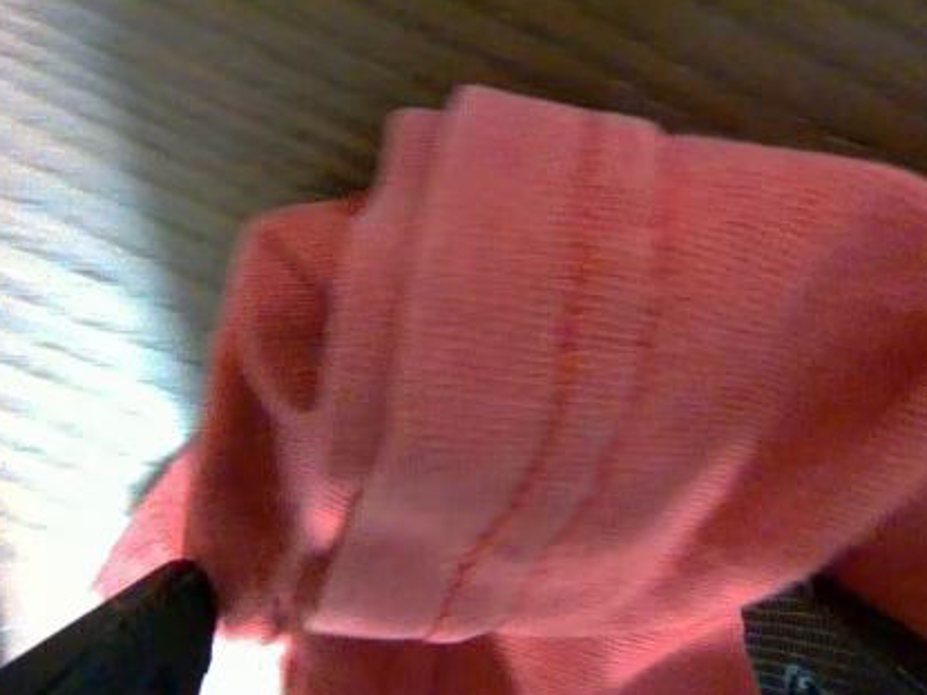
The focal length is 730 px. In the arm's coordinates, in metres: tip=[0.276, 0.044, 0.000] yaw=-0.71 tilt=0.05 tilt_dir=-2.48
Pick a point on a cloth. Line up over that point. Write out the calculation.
Cloth: at (642, 372)
Where the gripper would land: (475, 597)
Error right in the picture ≈ 0.015 m
Error up in the picture ≈ 0.042 m
Picture right, in the arm's axes = (cos(yaw), sin(yaw)) = (cos(-0.71), sin(-0.71)) = (0.758, -0.652)
Picture up, in the arm's axes = (-sin(yaw), cos(yaw)) = (0.652, 0.758)
Move = error right × picture right + error up × picture up = 0.015 × (0.758, -0.652) + 0.042 × (0.652, 0.758) = (0.039, 0.022) m
Target = tip + move = (0.276, 0.044) + (0.039, 0.022) = (0.315, 0.066) m
Distance to move = √(0.039² + 0.022²) = 0.045 m
Lined up to begin with (within 0.02 m)? 0.045 ≥ 0.02, so no
